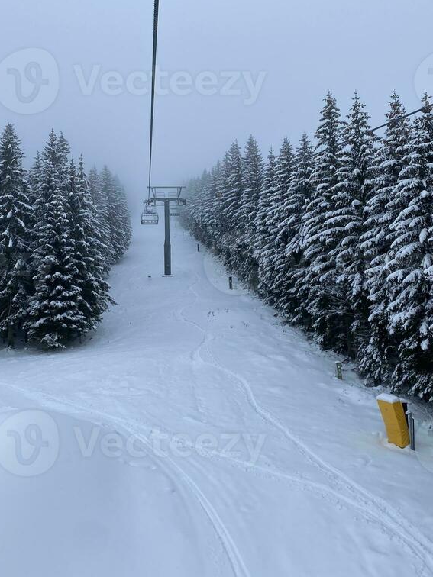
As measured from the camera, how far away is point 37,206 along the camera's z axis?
23.9m

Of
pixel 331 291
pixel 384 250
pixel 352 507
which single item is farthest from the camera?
pixel 331 291

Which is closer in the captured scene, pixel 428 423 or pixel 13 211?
pixel 428 423

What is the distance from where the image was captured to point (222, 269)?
46.8 m

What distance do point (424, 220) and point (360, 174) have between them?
16.9ft

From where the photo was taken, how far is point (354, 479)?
785cm

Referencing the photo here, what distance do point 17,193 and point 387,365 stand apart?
2237cm

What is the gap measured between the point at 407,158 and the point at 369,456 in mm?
10065

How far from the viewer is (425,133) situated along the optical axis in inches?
517

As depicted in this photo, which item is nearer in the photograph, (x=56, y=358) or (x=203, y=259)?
(x=56, y=358)

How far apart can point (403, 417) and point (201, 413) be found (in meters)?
5.45

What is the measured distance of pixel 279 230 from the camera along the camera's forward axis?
25.1 m

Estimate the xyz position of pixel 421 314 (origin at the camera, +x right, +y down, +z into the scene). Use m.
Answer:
(7.20, 0.88, 13.25)

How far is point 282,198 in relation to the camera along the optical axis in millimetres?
26776

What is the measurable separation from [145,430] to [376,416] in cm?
731

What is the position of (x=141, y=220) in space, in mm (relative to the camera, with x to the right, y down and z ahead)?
(-8714, -7894, 42046)

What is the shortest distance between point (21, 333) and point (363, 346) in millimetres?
21261

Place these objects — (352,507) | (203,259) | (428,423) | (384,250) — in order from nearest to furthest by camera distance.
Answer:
(352,507)
(428,423)
(384,250)
(203,259)

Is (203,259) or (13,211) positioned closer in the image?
(13,211)

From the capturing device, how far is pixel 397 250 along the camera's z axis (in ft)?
44.3

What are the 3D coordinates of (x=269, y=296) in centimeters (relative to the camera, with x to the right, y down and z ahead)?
(415, 60, 2931)

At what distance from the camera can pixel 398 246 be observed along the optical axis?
13.5 m

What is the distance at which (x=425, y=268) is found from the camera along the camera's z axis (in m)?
12.6
